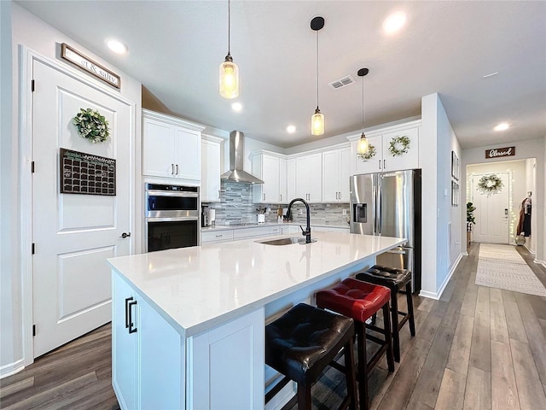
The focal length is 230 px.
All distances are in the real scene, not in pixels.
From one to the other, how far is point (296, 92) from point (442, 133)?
2.14 meters

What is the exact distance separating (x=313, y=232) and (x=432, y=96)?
7.50ft

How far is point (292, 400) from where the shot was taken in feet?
4.49

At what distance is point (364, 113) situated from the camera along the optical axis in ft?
11.5

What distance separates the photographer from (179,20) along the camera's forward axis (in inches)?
70.8

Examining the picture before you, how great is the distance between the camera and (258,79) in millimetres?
2619

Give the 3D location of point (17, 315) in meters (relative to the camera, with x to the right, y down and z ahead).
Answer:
(-1.89, 0.82, 1.71)

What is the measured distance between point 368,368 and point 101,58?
346 centimetres

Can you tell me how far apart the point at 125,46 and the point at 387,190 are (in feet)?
11.3

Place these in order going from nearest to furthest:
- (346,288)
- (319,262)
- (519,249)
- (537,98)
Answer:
(319,262) → (346,288) → (537,98) → (519,249)

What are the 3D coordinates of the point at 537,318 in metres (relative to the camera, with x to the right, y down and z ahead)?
(2.84, 1.21, 2.48)

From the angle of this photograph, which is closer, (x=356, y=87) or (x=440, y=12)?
(x=440, y=12)

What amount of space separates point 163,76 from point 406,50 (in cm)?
247

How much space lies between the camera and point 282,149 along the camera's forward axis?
5.67 metres

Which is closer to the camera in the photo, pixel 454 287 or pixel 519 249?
pixel 454 287

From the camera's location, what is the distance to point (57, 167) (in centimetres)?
194

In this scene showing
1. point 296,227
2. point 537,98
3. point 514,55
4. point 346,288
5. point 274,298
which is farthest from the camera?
point 296,227

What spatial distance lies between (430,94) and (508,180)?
6.71 metres

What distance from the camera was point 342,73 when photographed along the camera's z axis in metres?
2.45

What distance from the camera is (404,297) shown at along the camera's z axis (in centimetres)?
305

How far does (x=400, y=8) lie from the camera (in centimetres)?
165

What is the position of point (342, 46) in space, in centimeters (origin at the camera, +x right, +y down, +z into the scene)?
(61, -139, 203)

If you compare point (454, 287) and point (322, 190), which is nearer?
point (454, 287)
